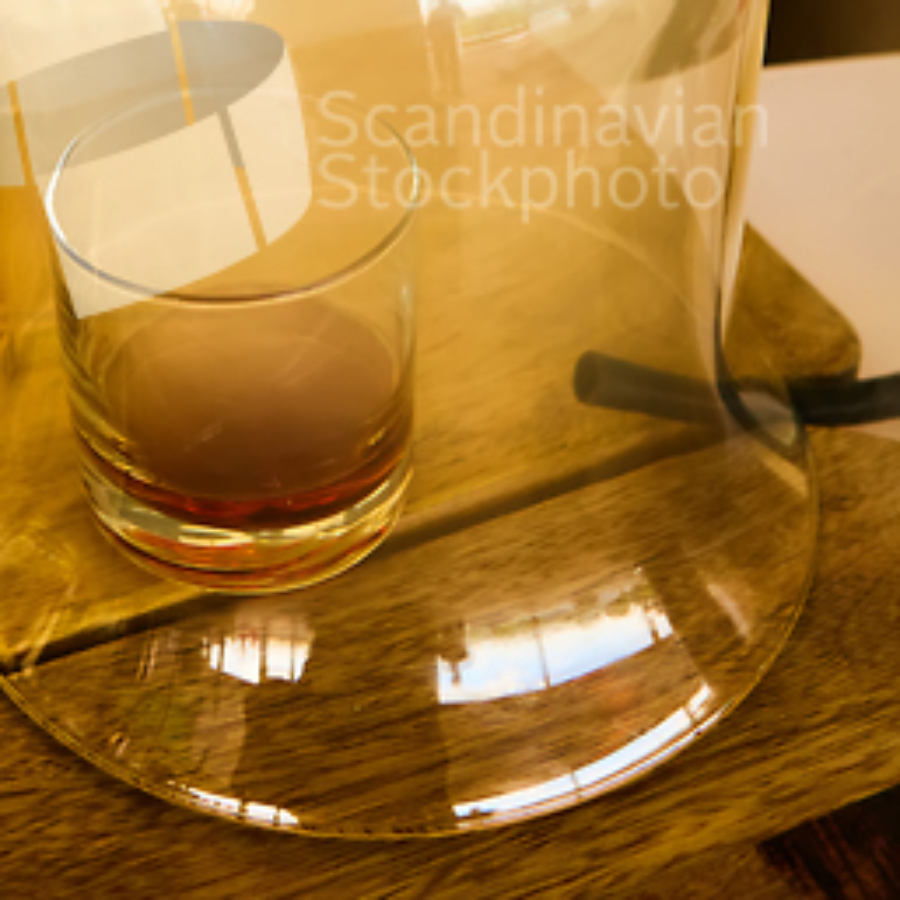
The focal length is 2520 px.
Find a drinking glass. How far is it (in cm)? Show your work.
Location: (246, 369)
Endpoints: (218, 586), (302, 103)
Apparent size = √((302 − 218)² + (586 − 103)²) = 490 px
True size ≈ 10.6 cm
Depth = focal length × true size ÷ apparent size = 2520 × 10.6 ÷ 490 = 54.5 cm
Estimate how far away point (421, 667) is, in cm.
52.3
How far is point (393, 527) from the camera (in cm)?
56.1
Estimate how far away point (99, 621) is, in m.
0.539
